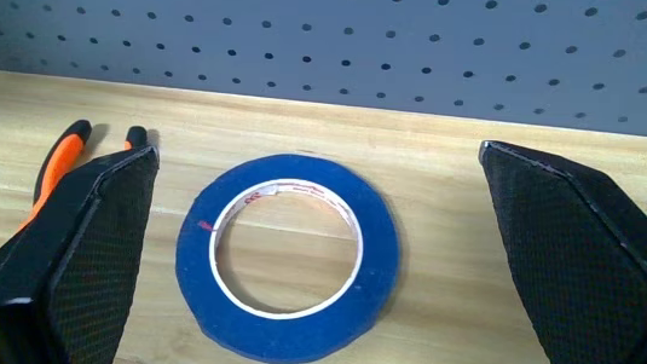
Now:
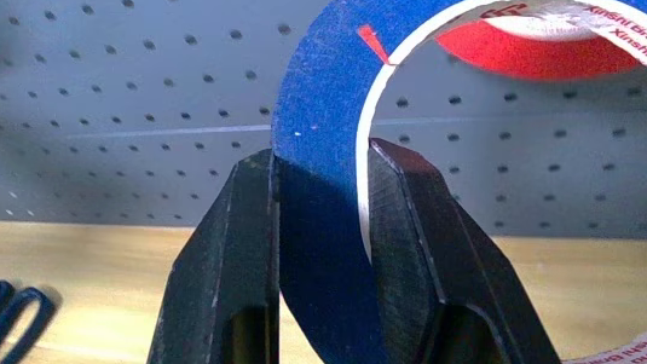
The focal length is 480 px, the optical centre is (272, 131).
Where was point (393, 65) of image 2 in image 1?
moved
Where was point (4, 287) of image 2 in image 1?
out of view
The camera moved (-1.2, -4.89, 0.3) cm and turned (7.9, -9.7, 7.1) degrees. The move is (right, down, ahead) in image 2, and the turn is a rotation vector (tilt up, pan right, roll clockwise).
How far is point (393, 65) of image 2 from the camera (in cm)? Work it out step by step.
Match in image 1: it moved, so can't triangulate
Depth ≈ 9.9 cm
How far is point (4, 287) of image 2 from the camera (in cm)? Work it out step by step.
Match in image 1: out of view, so can't triangulate
Depth ≈ 35.0 cm
